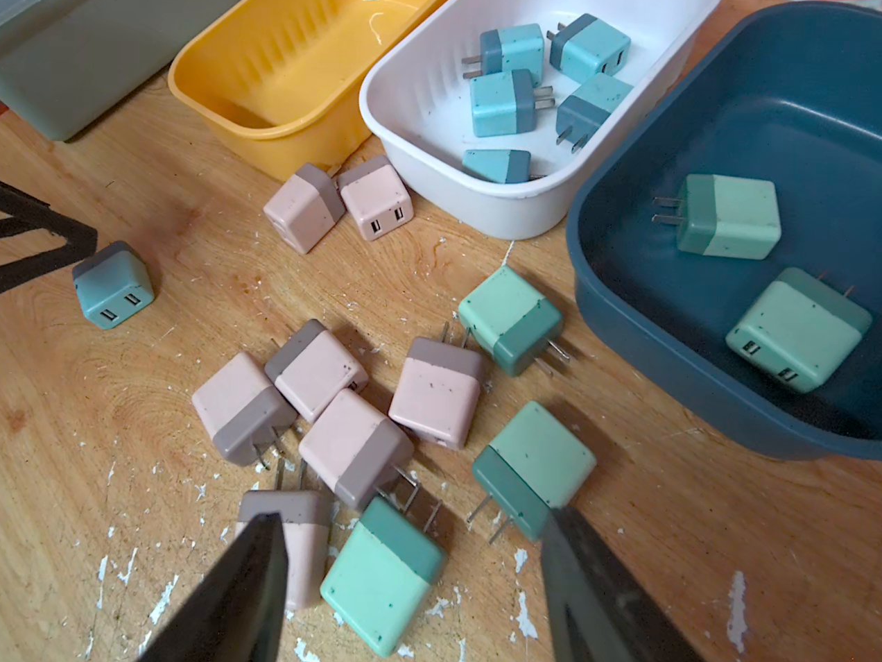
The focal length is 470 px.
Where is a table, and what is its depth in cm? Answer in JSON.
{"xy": [14, 475], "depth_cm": 29.2}
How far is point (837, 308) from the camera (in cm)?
22.6
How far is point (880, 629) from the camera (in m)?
0.190
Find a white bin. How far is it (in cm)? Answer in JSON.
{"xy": [481, 215], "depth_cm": 28.7}
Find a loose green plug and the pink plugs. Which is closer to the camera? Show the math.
Loose green plug: pixel (385, 577), depth ≈ 20.5 cm
Pink plugs: pixel (353, 440), depth ≈ 23.6 cm
Depths: 20.5 < 23.6
Closer: loose green plug
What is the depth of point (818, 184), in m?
0.293
